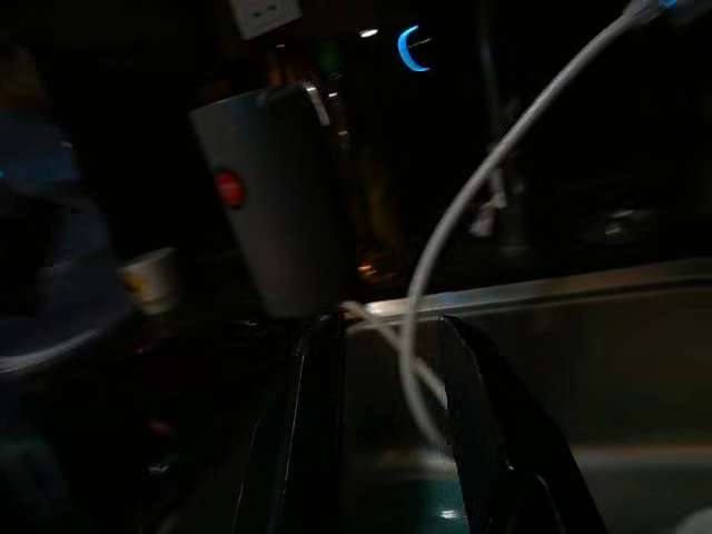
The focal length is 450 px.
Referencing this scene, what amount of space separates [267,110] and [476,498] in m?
0.404

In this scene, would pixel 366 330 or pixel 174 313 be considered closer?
pixel 366 330

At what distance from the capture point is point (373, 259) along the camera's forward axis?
51.4 centimetres

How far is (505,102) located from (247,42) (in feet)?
1.034

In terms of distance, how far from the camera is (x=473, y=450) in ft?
0.253

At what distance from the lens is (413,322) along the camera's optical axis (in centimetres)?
36.3

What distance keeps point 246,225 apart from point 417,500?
1.127 feet

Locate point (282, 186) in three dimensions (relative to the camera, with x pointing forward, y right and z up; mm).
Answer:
(446, -70, 71)

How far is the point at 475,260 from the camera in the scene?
505 mm

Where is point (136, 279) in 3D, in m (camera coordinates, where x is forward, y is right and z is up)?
(0.620, -0.299, -0.030)

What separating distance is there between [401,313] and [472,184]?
0.172m

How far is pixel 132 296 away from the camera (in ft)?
2.089

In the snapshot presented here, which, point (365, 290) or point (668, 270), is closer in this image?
point (668, 270)

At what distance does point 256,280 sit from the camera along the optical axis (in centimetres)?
50.7

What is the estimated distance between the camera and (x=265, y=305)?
1.698 ft

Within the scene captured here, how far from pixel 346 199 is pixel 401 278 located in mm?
110

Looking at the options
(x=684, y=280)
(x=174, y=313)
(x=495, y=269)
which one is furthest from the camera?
(x=174, y=313)

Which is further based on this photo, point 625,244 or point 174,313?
point 174,313

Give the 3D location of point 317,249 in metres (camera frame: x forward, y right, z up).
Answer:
(0.477, -0.037, 0.009)

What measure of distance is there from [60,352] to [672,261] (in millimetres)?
667

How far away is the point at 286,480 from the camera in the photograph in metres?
0.062

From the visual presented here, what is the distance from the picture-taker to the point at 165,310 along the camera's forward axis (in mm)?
629

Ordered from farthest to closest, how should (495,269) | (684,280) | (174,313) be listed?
(174,313) → (495,269) → (684,280)
